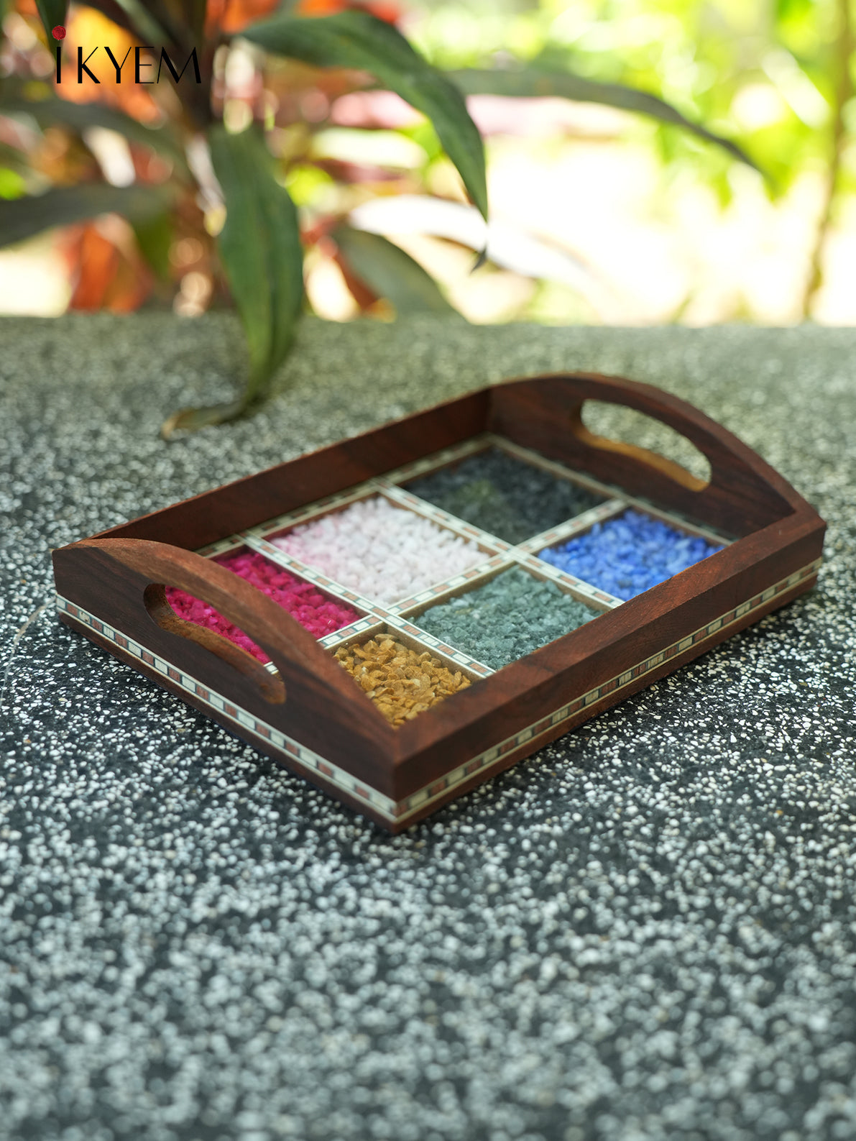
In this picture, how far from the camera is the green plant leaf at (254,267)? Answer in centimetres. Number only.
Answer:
94.4
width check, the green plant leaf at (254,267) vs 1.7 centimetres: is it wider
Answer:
Yes
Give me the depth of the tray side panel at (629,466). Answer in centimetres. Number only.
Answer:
85.6
